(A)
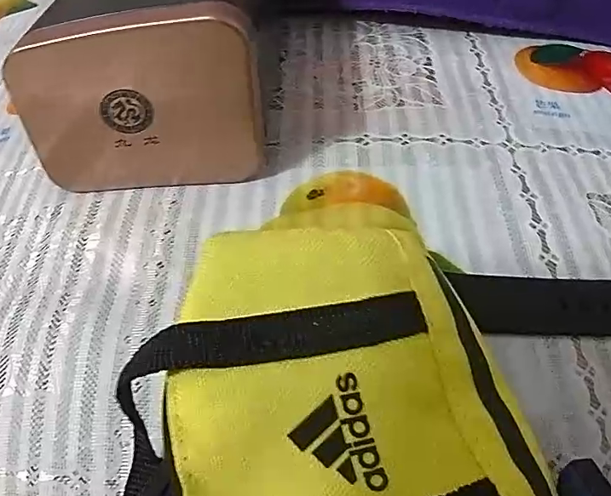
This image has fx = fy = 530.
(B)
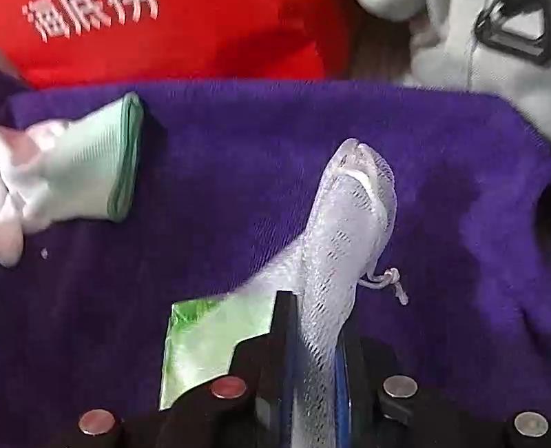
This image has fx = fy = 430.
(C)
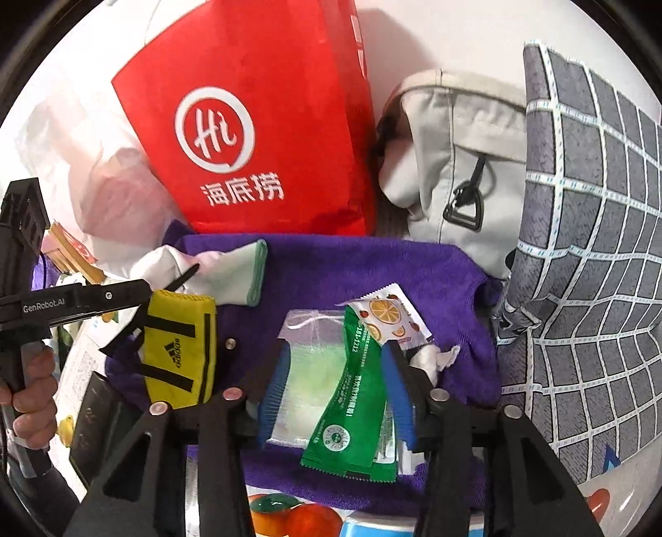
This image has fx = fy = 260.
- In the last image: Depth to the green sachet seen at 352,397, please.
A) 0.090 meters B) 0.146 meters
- B) 0.146 meters
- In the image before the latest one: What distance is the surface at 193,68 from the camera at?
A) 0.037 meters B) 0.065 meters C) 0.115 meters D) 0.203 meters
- D) 0.203 meters
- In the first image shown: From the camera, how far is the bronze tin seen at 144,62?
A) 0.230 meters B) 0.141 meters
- B) 0.141 meters
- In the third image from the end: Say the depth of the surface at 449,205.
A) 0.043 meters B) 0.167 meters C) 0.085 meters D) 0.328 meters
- B) 0.167 meters
